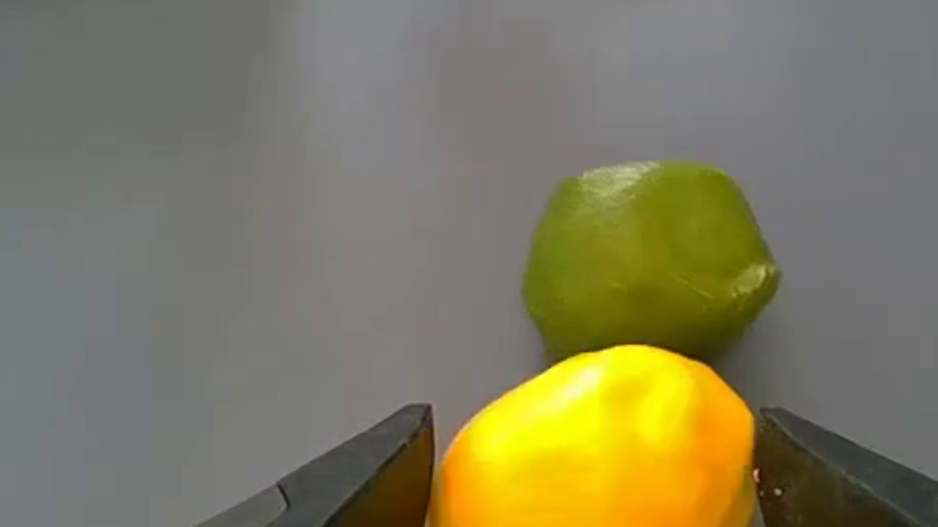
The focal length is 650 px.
**Question:** In a straight line, how far is the yellow lemon at (584, 513) from the fingertips?
**Answer:** 1.0 inches.

